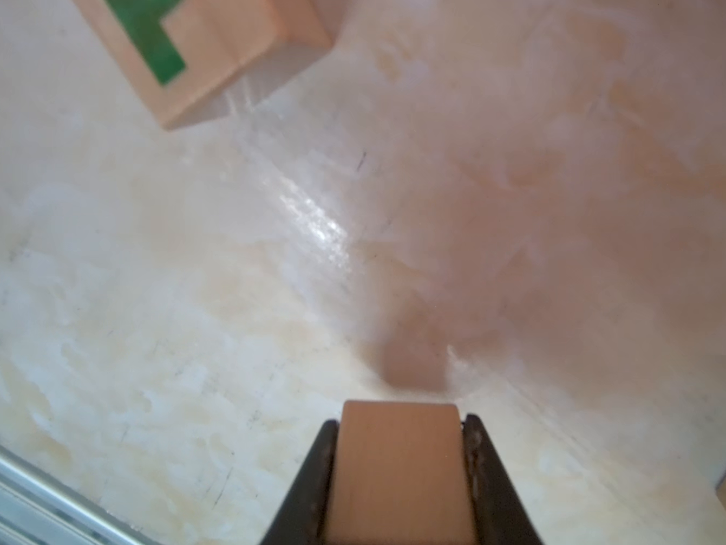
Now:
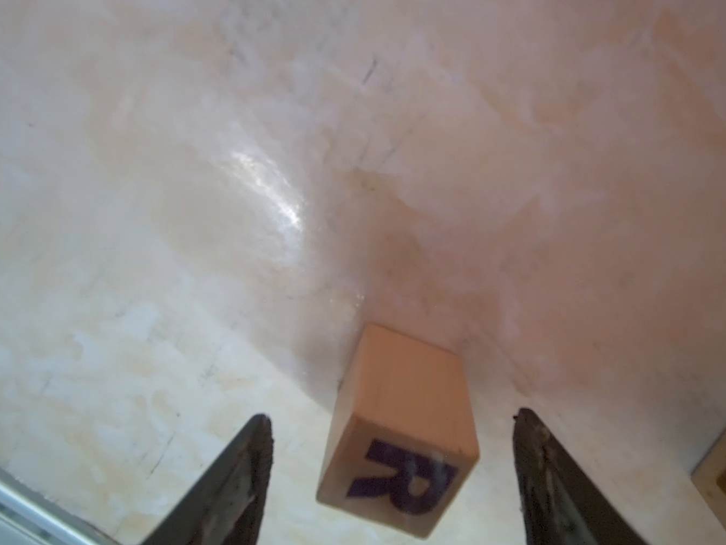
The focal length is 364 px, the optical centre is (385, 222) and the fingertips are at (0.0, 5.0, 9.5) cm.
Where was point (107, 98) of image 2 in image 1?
[152, 205]
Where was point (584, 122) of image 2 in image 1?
[557, 181]
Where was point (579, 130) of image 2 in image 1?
[553, 189]
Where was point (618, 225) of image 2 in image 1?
[603, 265]
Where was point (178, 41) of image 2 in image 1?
[203, 156]
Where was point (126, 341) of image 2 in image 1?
[185, 394]
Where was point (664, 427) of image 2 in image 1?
[680, 445]
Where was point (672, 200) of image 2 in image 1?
[651, 240]
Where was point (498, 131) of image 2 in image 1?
[479, 197]
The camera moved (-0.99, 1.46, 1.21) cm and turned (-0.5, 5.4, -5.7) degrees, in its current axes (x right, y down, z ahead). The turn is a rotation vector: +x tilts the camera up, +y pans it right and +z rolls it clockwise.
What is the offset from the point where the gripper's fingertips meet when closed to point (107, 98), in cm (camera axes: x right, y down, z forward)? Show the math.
In image 1: (152, 205)
Lens distortion: small, but non-square pixels can throw off triangulation
Depth by eye ≈ 8.4 cm
Right of the camera ≈ -6.5 cm
Down from the camera ≈ -2.7 cm
From the fingertips = (right, down, depth) - fingertips = (-6.5, -2.7, 8.4) - (0.0, 5.0, 9.5) = (-6.5, -7.7, -1.1) cm
If I closed now, would that point be between the fingertips? no
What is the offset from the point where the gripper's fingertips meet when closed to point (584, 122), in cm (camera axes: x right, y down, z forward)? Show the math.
In image 1: (557, 181)
Lens distortion: small
With the camera's turn undone = (557, 181) rotated by (0.5, -5.4, 5.7) degrees = (520, 194)
Shift in y = 194 - 122 = 72 px
Pixels from centre = 194 - 222 = -28 px
Depth = (focal length · move down - pixels from centre · move ahead) / shift = (364 · 1.46 - (-28) · 1.21) / 72 = (531.44 - (-33.88)) / 72 = 565.32 / 72 = 7.9 cm
Right of the camera ≈ 4.3 cm
Down from the camera ≈ -2.0 cm
From the fingertips = (right, down, depth) - fingertips = (4.3, -2.0, 7.9) - (0.0, 5.0, 9.5) = (4.3, -7.0, -1.6) cm
If I closed now, would that point be between the fingertips? no
